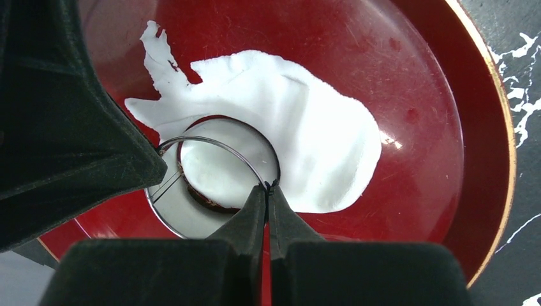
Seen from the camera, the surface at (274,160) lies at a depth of 6.2 inches.
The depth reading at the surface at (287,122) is 5.9 inches.
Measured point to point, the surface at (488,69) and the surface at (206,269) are 5.2 inches apart.
